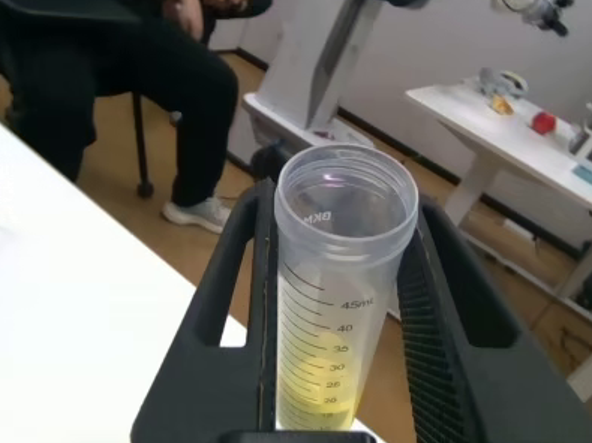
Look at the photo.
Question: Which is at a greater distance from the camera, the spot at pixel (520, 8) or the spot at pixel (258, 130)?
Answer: spot at pixel (258, 130)

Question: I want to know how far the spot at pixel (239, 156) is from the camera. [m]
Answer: 2.17

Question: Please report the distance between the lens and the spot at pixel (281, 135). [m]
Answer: 2.06

